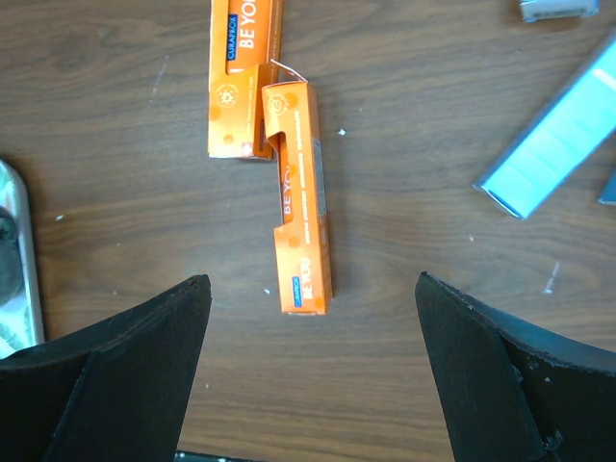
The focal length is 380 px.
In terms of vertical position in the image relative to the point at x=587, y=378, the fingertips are further up.
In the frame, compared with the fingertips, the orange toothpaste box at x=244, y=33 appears higher.
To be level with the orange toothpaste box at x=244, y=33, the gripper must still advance 19.4 cm.
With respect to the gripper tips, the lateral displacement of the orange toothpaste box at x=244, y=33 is 4.8 cm to the left.
